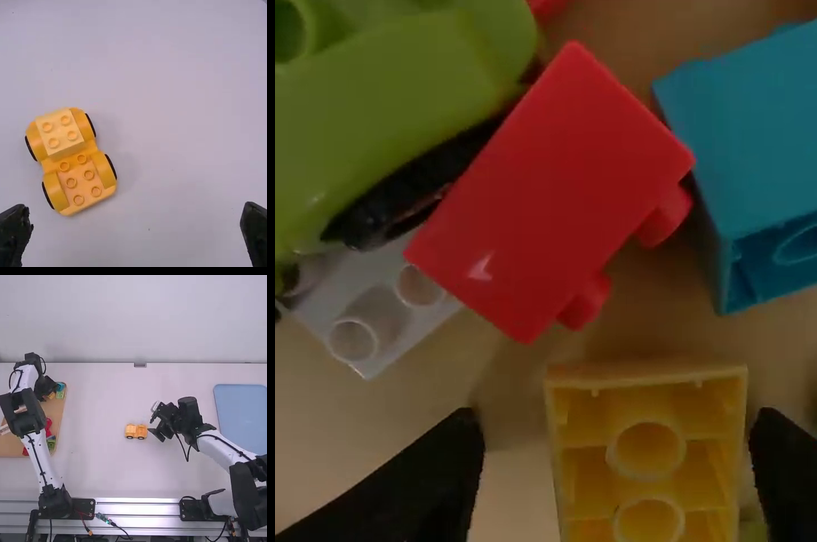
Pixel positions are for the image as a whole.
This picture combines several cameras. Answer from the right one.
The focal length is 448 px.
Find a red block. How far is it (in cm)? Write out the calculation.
Pixel: (557, 193)
Endpoints: (479, 314), (644, 106)
Size in pixels = √((644 - 479)² + (314 - 106)²) = 265 px
Real size ≈ 3.2 cm
Depth = focal length · real size / size in pixels = 448 · 3.2 / 265 = 5.4 cm
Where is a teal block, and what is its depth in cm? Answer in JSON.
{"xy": [802, 131], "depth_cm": 5.8}
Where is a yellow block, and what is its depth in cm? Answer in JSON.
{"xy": [648, 450], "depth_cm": 7.9}
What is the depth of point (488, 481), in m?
0.102
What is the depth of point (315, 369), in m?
0.092
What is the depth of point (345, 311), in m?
0.078
